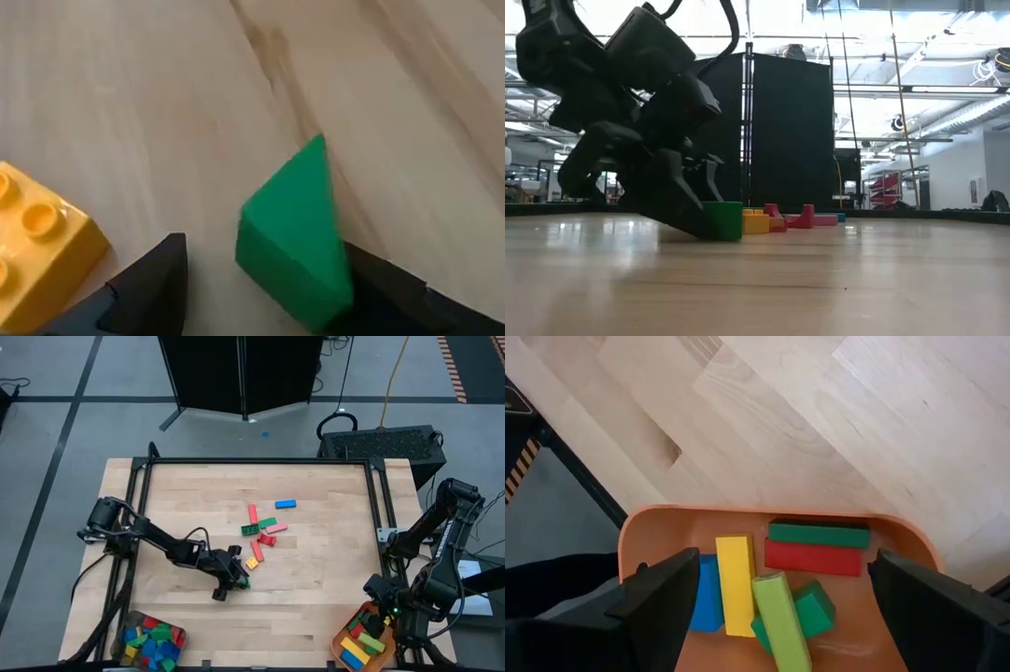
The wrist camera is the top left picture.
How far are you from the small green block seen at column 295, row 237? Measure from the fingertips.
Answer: Looks like 24 millimetres.
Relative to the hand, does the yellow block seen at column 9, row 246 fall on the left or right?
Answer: Looks like left.
